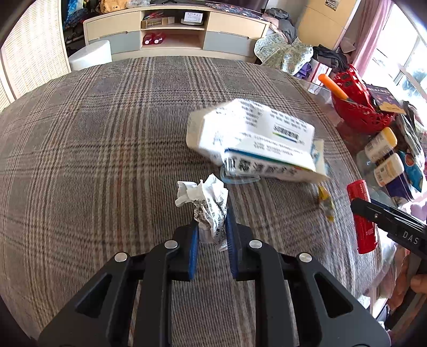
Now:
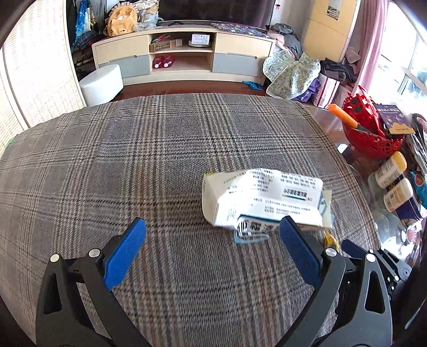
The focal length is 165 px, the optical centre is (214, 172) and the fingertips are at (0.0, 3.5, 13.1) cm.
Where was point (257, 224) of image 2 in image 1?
[246, 162]
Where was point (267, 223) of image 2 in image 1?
[256, 161]
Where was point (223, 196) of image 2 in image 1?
[209, 115]
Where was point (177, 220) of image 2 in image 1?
[158, 159]
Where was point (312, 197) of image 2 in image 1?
[304, 141]
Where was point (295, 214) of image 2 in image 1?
[287, 154]
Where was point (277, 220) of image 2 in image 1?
[268, 157]
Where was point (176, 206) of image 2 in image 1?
[159, 146]
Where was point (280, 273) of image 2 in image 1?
[274, 224]
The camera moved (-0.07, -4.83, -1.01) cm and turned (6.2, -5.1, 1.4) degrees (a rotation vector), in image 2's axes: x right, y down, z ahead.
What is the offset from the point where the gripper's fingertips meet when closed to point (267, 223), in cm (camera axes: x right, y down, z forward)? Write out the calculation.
Match in image 1: (256, 161)
Lens distortion: too large to triangulate
Depth by eye ~ 15.3 cm
Right of the camera ~ 5.3 cm
Down from the camera ~ 5.1 cm
From the fingertips = (right, down, depth) - fingertips = (5.3, 5.1, 15.3) - (0.0, 3.5, 13.1) = (5.3, 1.6, 2.2) cm
If I closed now, would that point be between the fingertips? no
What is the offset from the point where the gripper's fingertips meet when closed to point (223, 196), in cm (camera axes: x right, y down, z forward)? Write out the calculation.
Match in image 1: (209, 115)
Lens distortion: small
Without the rotation = (209, 115) rotated by (-6.2, 5.1, -1.4) degrees = (223, 134)
Shift in y = 134 - 196 = -62 px
Pixels from centre = 134 - 172 = -38 px
Depth = (focal length * move down - pixels from centre * move ahead) / shift = (165 * (-4.83) - (-38) * (-1.01)) / (-62) = (-796.95 - 38.38) / (-62) = -835.33 / (-62) = 13.5 cm
Right of the camera ~ 0.8 cm
Down from the camera ~ 2.1 cm
From the fingertips = (right, down, depth) - fingertips = (0.8, 2.1, 13.5) - (0.0, 3.5, 13.1) = (0.8, -1.4, 0.4) cm
If I closed now, would that point be between the fingertips? maybe
